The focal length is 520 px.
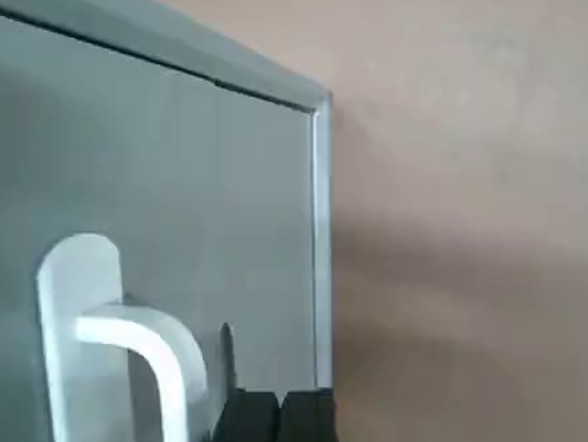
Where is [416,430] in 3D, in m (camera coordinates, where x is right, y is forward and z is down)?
(0.092, 0.375, 0.156)

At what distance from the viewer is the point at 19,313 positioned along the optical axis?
124 mm

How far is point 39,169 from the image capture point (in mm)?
130

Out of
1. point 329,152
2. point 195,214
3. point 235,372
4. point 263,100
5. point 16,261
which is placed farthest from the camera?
point 329,152

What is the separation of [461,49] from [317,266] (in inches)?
6.83

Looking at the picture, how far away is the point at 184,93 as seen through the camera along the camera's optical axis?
7.68 inches

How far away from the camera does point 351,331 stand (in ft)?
1.25

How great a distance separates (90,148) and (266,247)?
142 millimetres

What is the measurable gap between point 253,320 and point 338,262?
130 mm

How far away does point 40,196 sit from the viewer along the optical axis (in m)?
0.13

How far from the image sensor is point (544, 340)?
1.117 feet

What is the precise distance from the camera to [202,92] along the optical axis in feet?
0.68

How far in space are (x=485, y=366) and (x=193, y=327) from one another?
0.24 meters

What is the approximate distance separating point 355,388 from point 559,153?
0.716ft

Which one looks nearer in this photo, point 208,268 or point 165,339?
point 165,339

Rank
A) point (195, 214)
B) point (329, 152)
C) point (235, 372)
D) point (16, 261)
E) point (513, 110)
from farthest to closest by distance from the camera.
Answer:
point (329, 152)
point (513, 110)
point (235, 372)
point (195, 214)
point (16, 261)

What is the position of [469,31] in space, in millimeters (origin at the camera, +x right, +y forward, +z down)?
(113, 336, -122)

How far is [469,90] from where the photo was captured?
1.115 feet

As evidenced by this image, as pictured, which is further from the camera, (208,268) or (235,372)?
(235,372)

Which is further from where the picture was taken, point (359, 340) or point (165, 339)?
point (359, 340)

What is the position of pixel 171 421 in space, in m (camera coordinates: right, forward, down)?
(-0.032, 0.133, 0.052)

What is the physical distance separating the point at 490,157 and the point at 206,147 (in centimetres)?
20.9

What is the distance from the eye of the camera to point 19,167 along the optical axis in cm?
12.4
